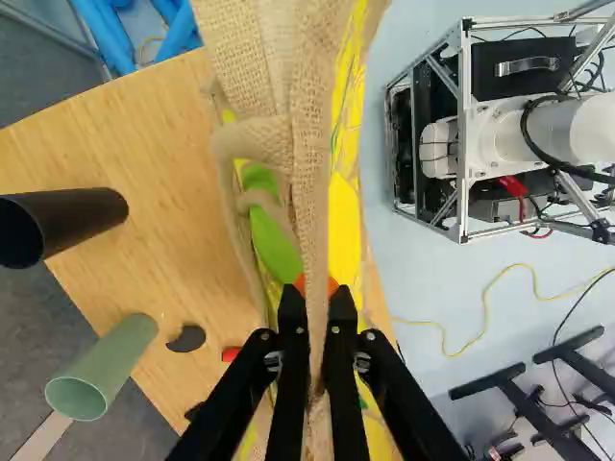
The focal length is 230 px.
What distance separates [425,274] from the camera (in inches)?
53.33

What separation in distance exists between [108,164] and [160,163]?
0.087 m

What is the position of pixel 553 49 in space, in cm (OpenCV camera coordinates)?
(63.2, -50.9, 57.4)

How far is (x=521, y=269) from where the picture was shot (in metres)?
1.419

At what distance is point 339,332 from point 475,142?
2.203ft

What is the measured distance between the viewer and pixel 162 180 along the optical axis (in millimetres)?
397

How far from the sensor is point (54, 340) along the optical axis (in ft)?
1.392

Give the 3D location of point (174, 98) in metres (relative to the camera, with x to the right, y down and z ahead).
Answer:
(-0.226, -0.225, 0.361)

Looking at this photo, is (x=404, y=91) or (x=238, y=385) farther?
(x=404, y=91)

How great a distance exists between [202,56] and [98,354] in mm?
498

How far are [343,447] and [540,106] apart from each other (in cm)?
71.8

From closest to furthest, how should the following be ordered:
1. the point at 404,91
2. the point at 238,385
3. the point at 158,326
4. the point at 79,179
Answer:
the point at 238,385 → the point at 79,179 → the point at 158,326 → the point at 404,91

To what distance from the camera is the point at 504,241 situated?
1.340 metres

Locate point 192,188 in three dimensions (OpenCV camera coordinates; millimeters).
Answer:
(-219, -90, 406)

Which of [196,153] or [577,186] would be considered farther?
[577,186]

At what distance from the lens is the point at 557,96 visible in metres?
0.541

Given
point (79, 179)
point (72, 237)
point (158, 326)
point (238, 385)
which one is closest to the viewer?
point (238, 385)

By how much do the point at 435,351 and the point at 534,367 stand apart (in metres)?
0.904

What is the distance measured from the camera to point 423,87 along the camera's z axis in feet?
2.473

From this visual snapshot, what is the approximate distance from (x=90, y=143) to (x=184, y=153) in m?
0.148

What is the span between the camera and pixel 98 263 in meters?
0.431

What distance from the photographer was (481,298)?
1.456 metres

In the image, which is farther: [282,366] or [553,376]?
[553,376]
